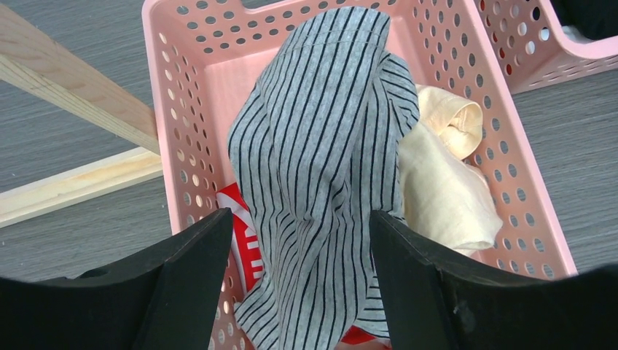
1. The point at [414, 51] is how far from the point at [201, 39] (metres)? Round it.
0.18 m.
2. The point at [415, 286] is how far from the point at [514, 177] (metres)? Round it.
0.14 m.
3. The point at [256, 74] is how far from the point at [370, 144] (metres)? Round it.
0.17 m.
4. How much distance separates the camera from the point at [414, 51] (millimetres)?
274 mm.
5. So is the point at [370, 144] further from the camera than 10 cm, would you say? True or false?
True.
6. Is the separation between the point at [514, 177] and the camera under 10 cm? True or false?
False.
